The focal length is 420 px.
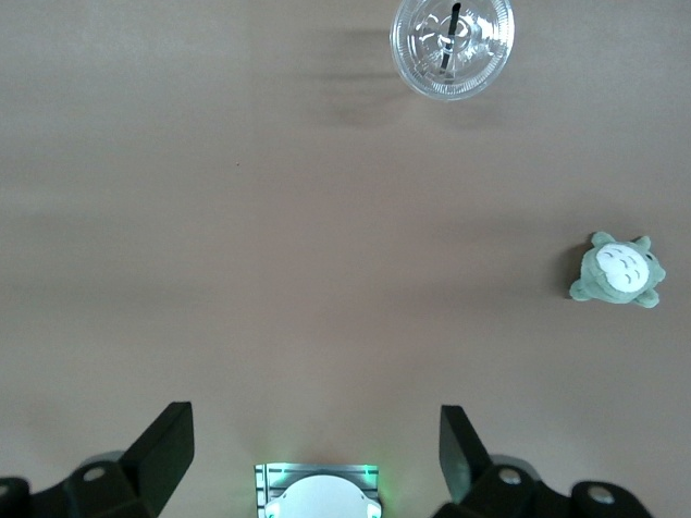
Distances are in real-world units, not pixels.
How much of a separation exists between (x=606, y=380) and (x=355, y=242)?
1.433 feet

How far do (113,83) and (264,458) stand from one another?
0.57m

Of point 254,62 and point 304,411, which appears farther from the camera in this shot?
point 304,411

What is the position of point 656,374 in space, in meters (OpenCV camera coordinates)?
(0.466, 0.174, 0.619)

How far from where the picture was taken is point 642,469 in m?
0.68

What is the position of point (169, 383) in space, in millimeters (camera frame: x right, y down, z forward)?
(-260, 184, 618)

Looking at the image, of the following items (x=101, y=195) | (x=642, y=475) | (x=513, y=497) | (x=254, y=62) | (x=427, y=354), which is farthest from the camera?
(x=642, y=475)

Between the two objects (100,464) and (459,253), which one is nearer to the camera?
(100,464)

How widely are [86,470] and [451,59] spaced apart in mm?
355

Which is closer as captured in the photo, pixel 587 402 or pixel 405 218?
pixel 405 218

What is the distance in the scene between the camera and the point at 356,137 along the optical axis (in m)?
0.50

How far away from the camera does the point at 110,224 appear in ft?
1.76

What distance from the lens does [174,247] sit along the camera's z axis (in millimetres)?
546

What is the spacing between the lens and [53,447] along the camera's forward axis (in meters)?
0.66

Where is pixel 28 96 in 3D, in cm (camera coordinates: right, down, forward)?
(-36.4, -18.7, 48.4)

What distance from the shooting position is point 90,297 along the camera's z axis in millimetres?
570

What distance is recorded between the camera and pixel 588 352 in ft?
1.99

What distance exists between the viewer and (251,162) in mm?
511

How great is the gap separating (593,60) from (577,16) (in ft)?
0.17

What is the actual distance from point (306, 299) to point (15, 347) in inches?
16.58

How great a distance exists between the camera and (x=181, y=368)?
0.61 m

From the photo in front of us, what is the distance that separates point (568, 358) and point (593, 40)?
0.42 m

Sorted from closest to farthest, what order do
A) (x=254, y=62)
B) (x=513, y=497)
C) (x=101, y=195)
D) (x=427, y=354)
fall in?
(x=513, y=497), (x=254, y=62), (x=101, y=195), (x=427, y=354)
